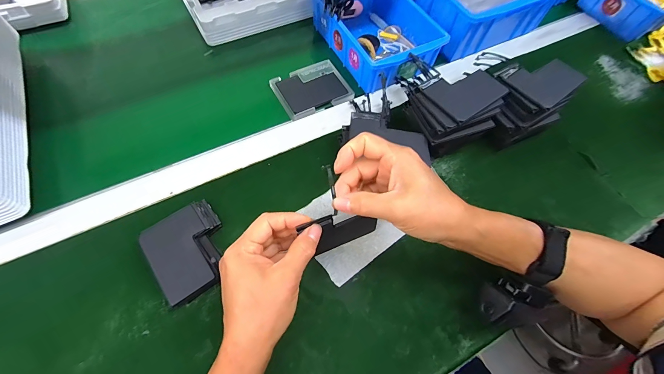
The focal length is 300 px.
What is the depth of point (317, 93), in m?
0.440
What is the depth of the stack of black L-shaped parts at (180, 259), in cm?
31.6
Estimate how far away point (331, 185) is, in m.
0.258
